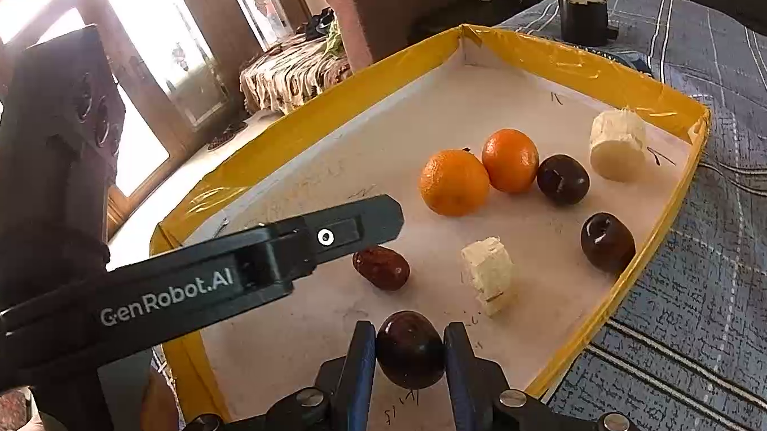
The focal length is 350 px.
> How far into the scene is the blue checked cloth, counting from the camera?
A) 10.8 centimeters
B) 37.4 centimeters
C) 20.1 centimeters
A
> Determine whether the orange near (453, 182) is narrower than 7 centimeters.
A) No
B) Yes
B
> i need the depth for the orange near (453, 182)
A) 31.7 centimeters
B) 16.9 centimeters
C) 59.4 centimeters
B
